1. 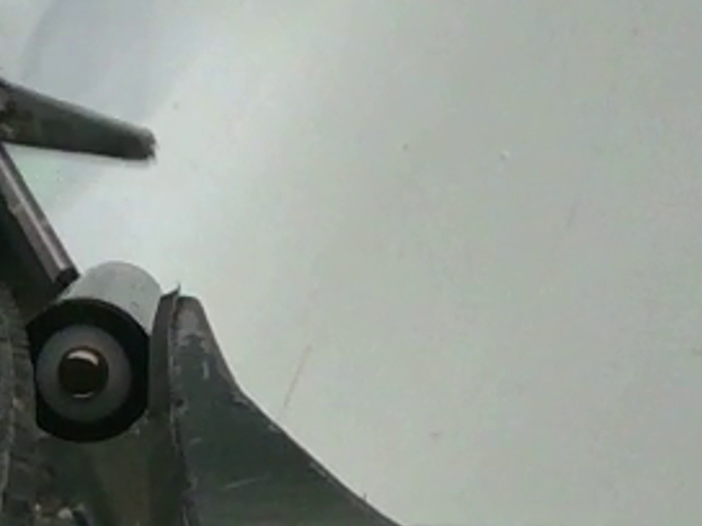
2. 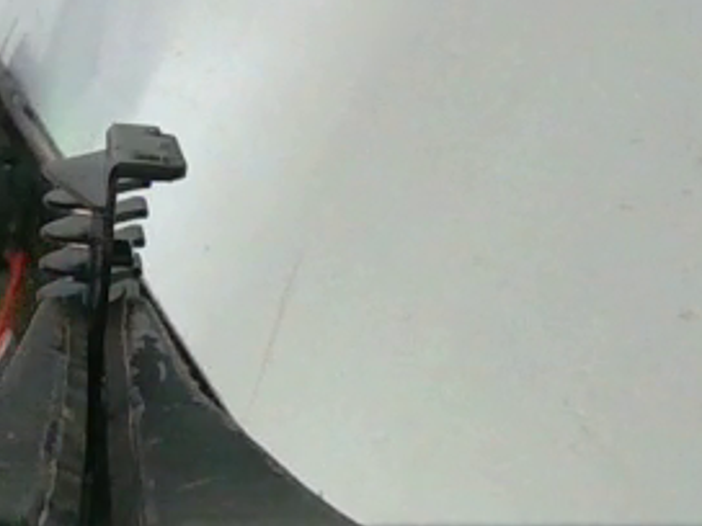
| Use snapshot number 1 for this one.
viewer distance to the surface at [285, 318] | 416 mm |
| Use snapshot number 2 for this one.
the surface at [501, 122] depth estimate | 380 mm |
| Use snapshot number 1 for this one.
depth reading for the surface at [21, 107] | 162 mm |
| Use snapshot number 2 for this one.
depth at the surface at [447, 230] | 393 mm |
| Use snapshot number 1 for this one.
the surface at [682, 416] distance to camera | 333 mm |
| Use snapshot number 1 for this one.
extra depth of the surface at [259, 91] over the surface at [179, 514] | 354 mm |
